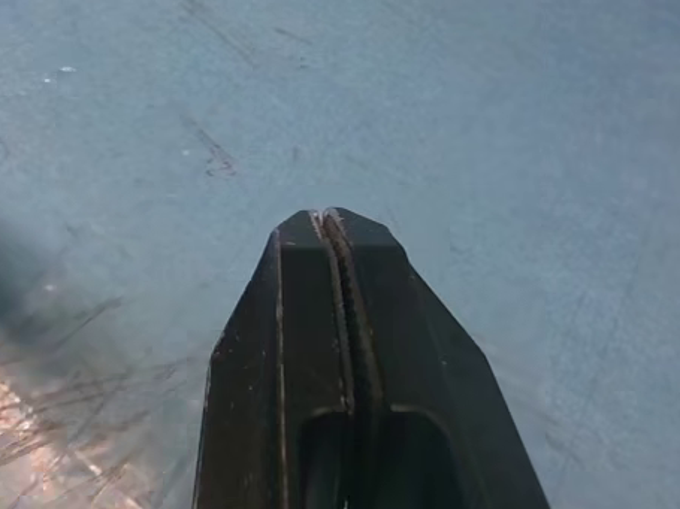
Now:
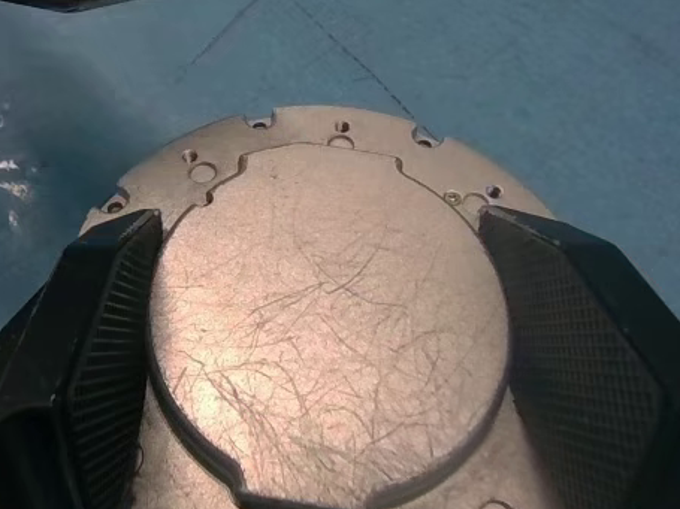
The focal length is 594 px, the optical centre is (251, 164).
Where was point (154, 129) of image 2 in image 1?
out of view
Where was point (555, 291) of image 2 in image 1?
on the gripper
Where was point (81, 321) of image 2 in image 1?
on the gripper
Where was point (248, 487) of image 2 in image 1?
out of view
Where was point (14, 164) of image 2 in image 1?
out of view
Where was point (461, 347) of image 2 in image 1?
out of view
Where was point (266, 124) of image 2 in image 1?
out of view
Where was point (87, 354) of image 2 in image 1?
on the gripper
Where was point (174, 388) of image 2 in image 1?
out of view
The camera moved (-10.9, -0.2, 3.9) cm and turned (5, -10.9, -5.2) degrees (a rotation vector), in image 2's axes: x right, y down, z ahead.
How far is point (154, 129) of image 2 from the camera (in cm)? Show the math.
In image 1: out of view, so can't triangulate
Depth by eye ≈ 17.3 cm
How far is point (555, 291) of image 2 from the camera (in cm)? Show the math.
In image 1: it moves with the camera, so can't triangulate
Depth by eye ≈ 7.9 cm
